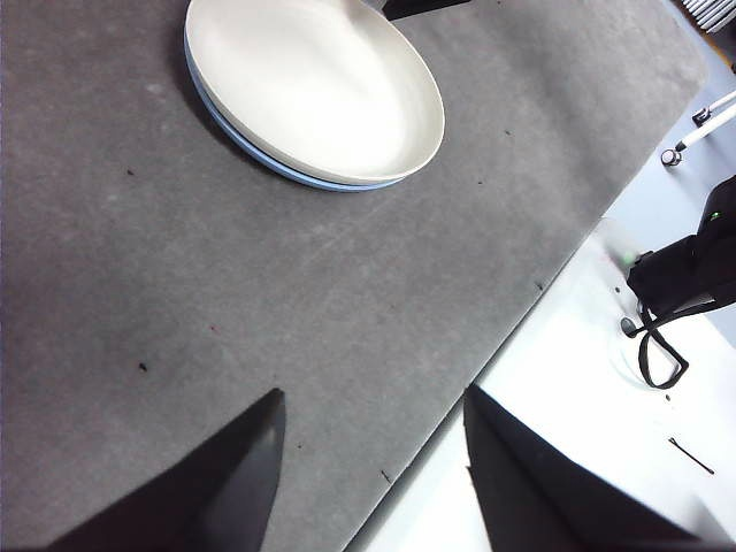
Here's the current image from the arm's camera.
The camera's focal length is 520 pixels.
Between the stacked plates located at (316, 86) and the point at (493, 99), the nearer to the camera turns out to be the stacked plates located at (316, 86).
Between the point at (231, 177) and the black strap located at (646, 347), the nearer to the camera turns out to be the point at (231, 177).
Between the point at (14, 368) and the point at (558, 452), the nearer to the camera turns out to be the point at (558, 452).
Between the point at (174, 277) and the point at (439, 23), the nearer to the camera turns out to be the point at (174, 277).
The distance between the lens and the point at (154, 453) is 10.8 inches.
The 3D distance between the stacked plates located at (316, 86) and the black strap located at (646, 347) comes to 14.8 inches.
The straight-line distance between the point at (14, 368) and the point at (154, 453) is 3.2 inches.
